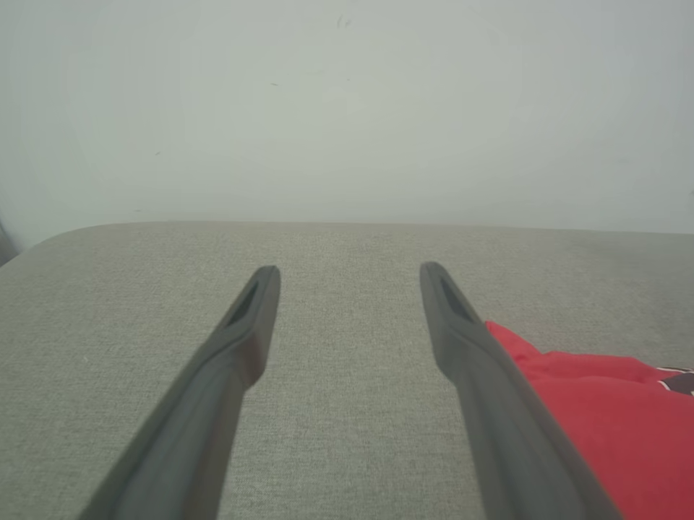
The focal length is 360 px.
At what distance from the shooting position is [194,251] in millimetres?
425

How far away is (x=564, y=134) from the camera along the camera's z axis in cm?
62.0

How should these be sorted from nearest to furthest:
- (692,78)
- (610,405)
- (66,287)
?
(610,405) < (66,287) < (692,78)

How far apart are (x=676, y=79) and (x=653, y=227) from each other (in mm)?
303

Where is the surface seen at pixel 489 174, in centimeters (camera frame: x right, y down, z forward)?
(27.0, -16.4, 65.8)

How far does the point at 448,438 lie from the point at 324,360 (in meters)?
0.105

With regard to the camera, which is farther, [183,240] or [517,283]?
[183,240]

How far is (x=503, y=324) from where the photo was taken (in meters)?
0.315

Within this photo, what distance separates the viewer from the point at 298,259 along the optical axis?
409 millimetres

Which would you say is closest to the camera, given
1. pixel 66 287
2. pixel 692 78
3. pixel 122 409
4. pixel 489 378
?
pixel 489 378

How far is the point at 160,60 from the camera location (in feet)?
1.855

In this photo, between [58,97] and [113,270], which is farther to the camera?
[58,97]

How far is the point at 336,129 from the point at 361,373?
0.472 m

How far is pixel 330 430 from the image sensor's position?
0.234 metres

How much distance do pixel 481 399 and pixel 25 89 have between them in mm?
827

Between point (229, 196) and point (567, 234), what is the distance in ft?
1.910

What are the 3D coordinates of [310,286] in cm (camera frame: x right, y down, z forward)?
(-3.7, 2.6, 36.4)

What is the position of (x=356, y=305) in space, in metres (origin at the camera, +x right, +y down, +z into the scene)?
(0.009, 0.043, 0.337)

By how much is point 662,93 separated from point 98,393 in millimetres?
901

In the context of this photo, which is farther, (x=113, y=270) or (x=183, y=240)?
(x=183, y=240)

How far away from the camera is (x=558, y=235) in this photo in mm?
489

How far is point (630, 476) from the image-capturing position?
181 mm

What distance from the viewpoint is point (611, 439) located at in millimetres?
198
